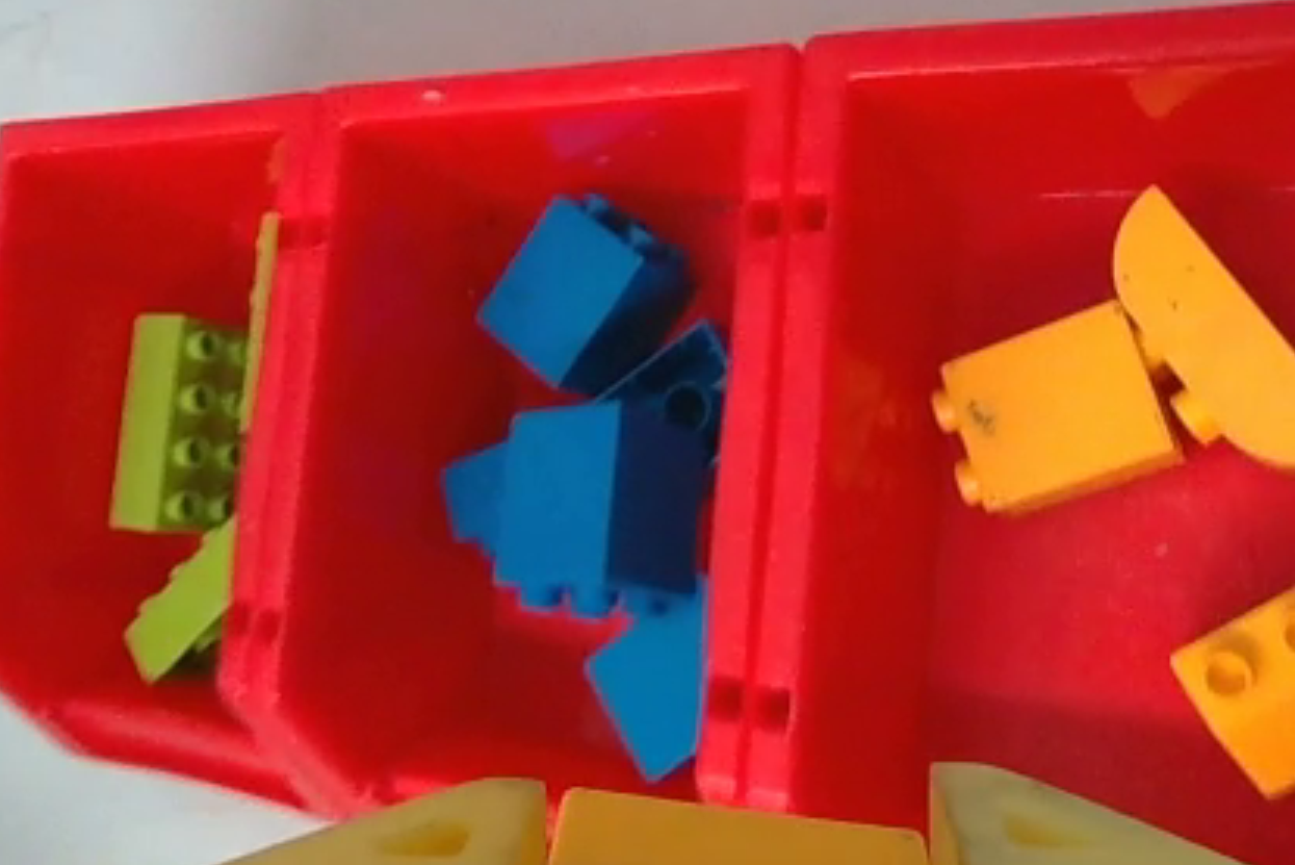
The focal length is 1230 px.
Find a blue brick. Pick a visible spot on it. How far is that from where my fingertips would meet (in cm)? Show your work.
Where the fingertips would meet: at (732, 832), depth ~ 9.4 cm
Blue brick: at (591, 291), depth ~ 29.4 cm
Ahead = object depth - fingertip depth = 29.4 - 9.4 = 20.0 cm
Right of the fingertips ~ -3.1 cm
Down from the fingertips ~ -5.8 cm
Straight-line distance = sqrt(ahead**2 + right**2 + down**2) = sqrt(20.0**2 + (-3.1)**2 + (-5.8)**2) = 21.1 cm
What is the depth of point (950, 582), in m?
0.28
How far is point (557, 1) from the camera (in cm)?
35.3
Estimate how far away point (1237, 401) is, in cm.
22.9
